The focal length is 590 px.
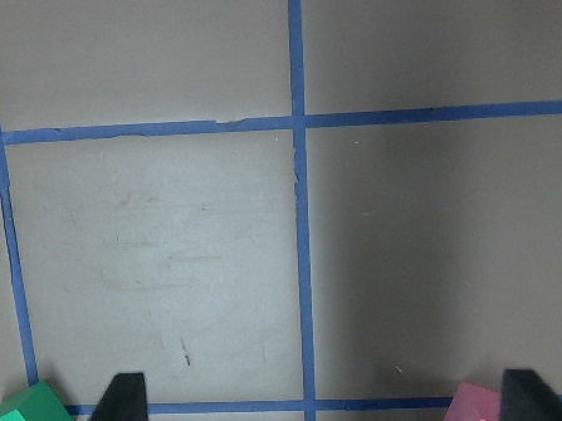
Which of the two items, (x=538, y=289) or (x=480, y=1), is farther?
(x=538, y=289)

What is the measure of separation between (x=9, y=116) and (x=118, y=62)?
0.10 m

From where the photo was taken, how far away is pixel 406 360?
18.83 inches

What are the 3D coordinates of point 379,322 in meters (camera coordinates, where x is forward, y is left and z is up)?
(0.474, -0.080, -0.091)

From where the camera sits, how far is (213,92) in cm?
44.9

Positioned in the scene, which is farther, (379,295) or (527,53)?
(379,295)

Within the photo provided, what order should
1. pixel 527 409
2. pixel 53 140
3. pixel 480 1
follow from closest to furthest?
pixel 527 409 < pixel 480 1 < pixel 53 140

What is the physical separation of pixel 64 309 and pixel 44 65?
19.6 centimetres

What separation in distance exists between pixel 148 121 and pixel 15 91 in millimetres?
105

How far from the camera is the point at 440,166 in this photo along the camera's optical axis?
449 millimetres

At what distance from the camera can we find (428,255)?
0.46 metres

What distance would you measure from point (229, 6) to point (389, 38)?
4.68 inches

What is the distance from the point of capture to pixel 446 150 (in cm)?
44.7

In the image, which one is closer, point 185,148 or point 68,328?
point 185,148

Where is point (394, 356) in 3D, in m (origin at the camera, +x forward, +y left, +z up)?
(0.478, -0.093, -0.120)

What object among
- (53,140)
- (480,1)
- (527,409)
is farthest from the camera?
(53,140)

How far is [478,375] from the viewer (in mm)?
477

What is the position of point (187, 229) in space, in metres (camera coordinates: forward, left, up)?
(0.469, 0.074, -0.015)

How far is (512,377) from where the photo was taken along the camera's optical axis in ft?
0.45

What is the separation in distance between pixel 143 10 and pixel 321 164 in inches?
6.83

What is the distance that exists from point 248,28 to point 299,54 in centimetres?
4.2

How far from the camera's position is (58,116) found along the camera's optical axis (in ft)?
1.50

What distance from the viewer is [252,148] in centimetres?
45.5
